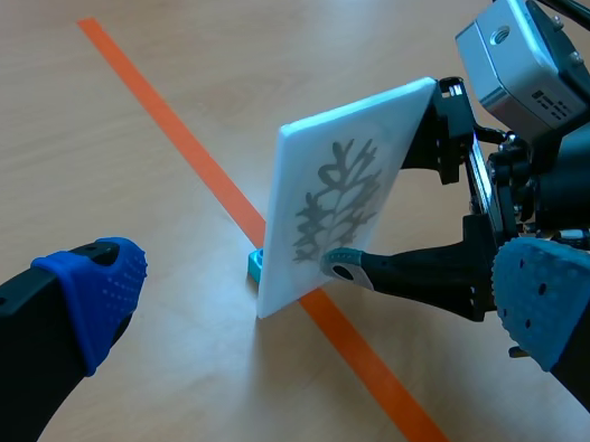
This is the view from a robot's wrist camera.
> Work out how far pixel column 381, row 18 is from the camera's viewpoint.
Approximately 49.9 cm.
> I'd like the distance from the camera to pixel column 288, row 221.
Approximately 20.5 cm.
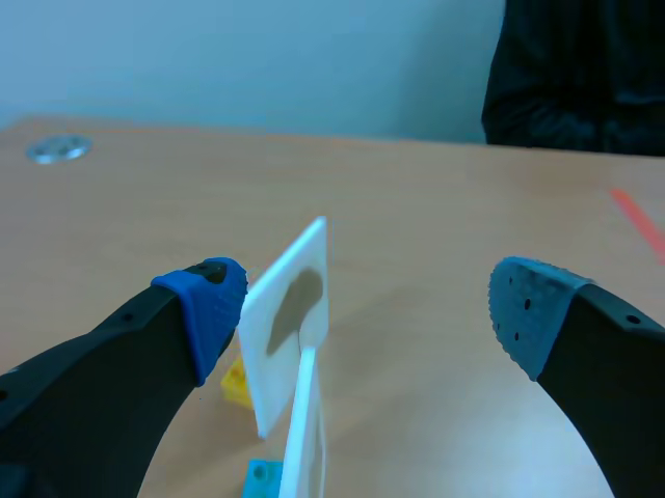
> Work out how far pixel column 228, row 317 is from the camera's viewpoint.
Approximately 11.1 cm.
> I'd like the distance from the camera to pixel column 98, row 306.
Approximately 31.8 cm.
